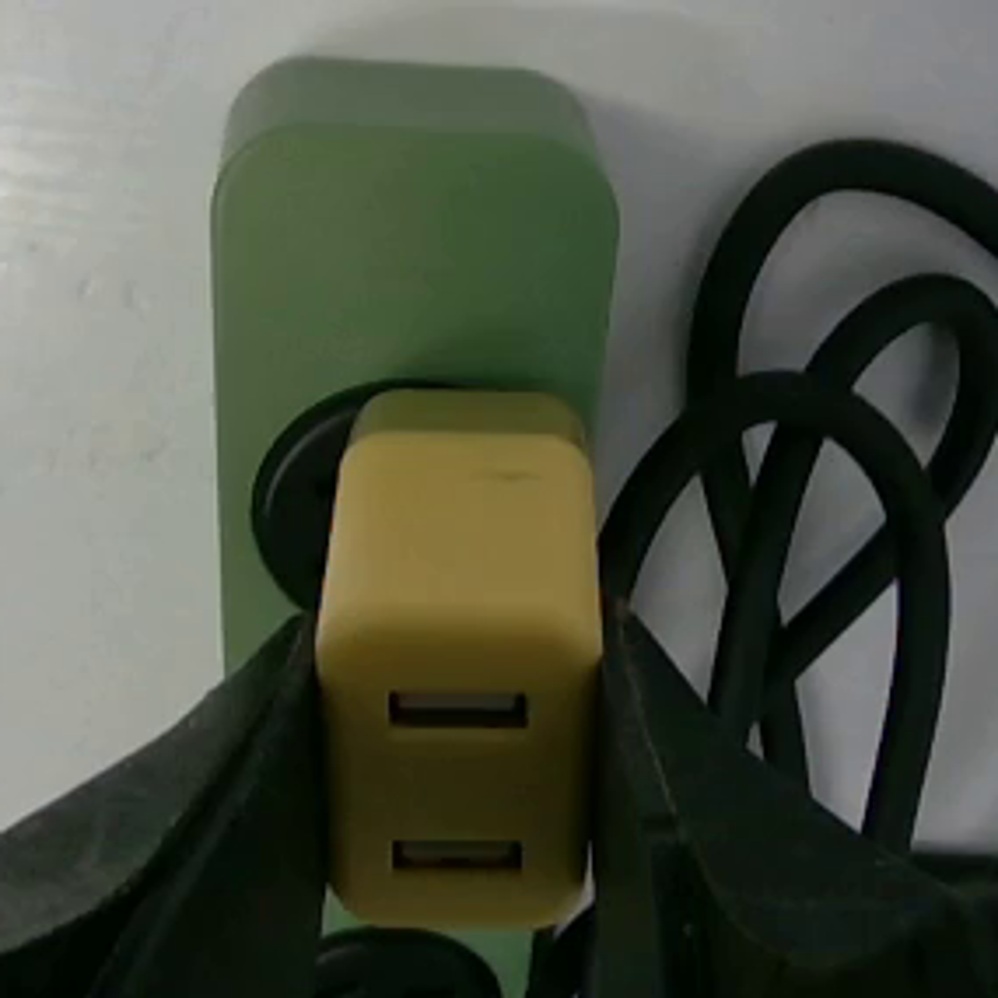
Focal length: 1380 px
Input: Toward the yellow adapter seen at (456, 653), how far does the green power strip seen at (407, 215) need to go in each camera direction: left/right, up/down, forward/back?
A: 0.3 in right, then 1.7 in down, then 1.1 in back B: 0.3 in right, then 1.7 in up, then 1.1 in back
Output: A
Input: In the robot's view, is the yellow adapter wider than 0.5 in?
A: Yes B: No
Output: A
